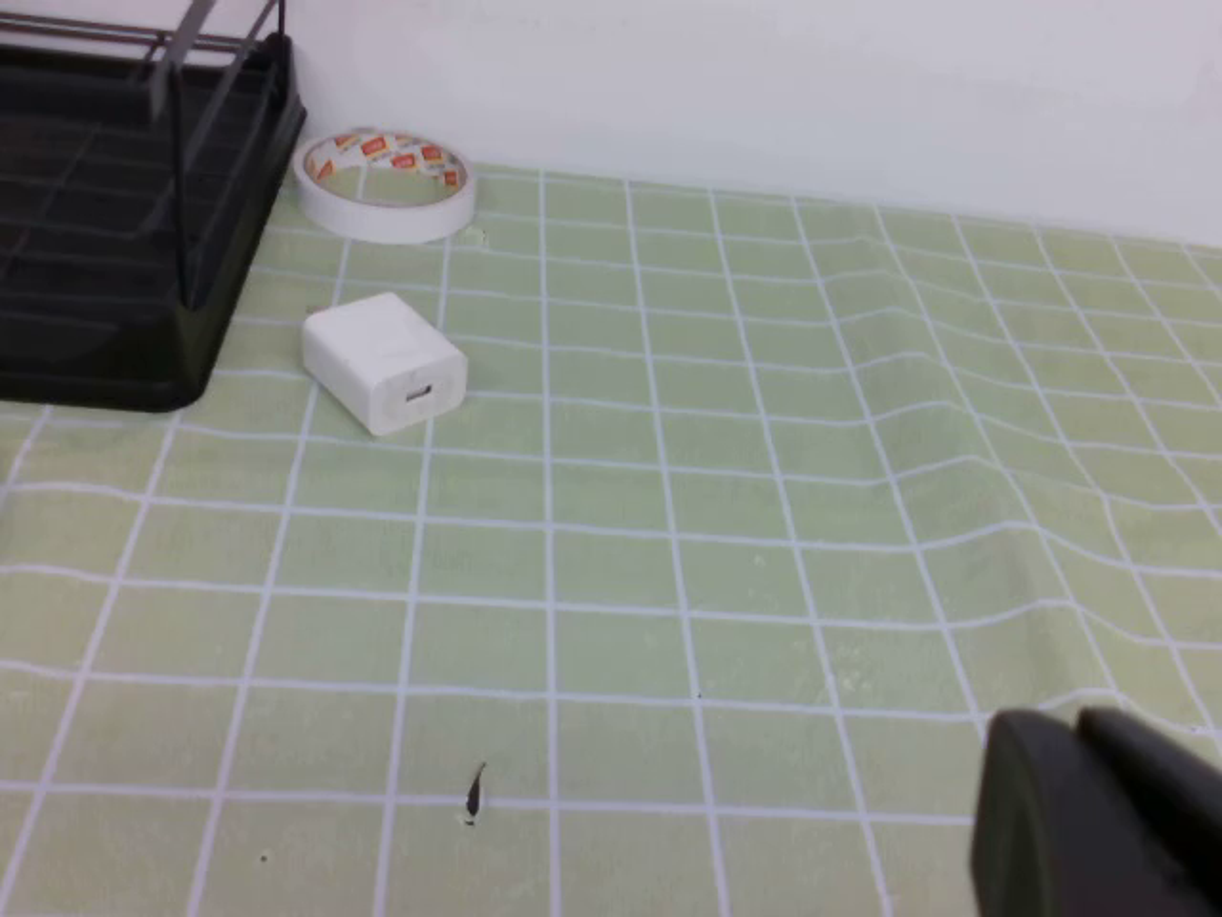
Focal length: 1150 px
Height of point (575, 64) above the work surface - 2.0 in
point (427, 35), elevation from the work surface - 2.2 in
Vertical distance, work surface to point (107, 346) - 1.0 in
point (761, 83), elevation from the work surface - 2.2 in
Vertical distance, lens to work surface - 12.0 in
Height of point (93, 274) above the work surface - 1.0 in
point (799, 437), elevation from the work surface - 0.0 in
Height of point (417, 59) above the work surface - 1.6 in
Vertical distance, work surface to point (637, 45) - 2.6 in
